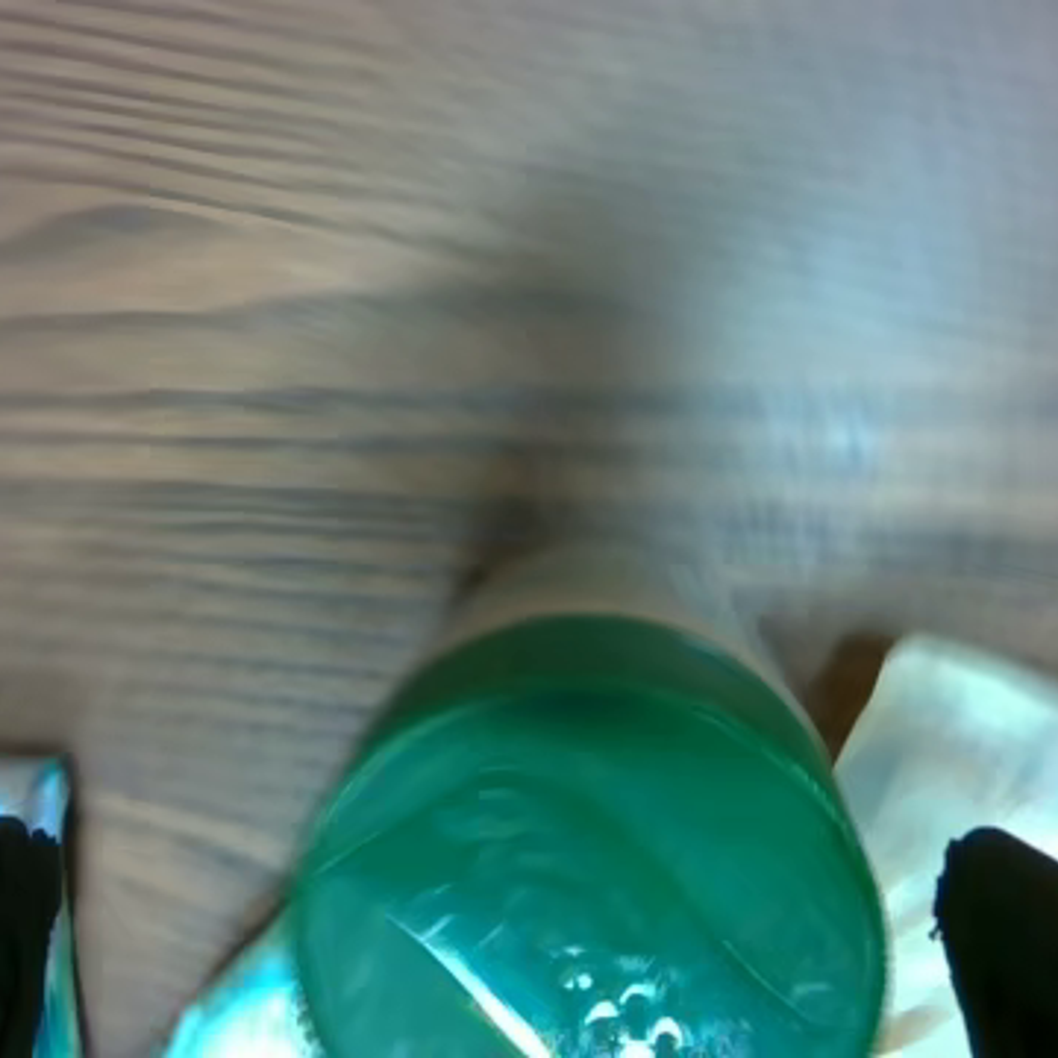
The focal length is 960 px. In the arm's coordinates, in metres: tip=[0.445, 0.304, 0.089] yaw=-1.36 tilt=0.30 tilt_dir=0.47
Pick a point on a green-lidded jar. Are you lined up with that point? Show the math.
Green-lidded jar: pixel (580, 886)
Spot straight below the gripper: (515, 875)
Error right in the picture ≈ 0.006 m
Error up in the picture ≈ 0.004 m
Picture right, in the arm's axes = (cos(yaw), sin(yaw)) = (cos(-1.36), sin(-1.36)) = (0.209, -0.978)
Picture up, in the arm's axes = (-sin(yaw), cos(yaw)) = (0.978, 0.209)
Move = error right × picture right + error up × picture up = 0.006 × (0.209, -0.978) + 0.004 × (0.978, 0.209) = (0.005, -0.005) m
Goal = tip + move = (0.445, 0.304) + (0.005, -0.005) = (0.450, 0.299) m
Distance to move = √(0.005² + (-0.005)²) = 0.007 m
Lined up (within 0.02 m)? 0.007 < 0.02, so yes
